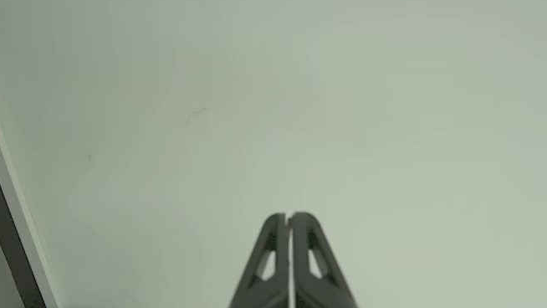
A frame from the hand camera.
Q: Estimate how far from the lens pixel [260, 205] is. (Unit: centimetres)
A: 66.1
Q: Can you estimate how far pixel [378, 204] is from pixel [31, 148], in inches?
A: 21.8
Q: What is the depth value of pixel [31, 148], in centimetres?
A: 63.5
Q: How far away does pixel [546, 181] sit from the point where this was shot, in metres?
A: 0.629
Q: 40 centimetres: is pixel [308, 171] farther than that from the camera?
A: Yes
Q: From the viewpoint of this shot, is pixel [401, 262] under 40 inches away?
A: Yes
